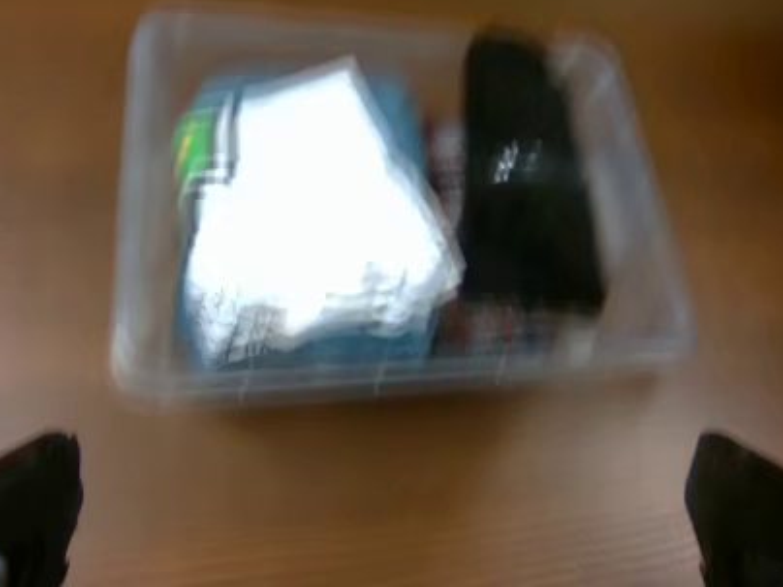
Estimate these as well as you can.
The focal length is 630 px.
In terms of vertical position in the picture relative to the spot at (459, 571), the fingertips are further up.
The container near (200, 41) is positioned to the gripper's left.
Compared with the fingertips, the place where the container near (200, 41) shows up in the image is higher.
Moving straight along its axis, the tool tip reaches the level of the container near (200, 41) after 409 millimeters.
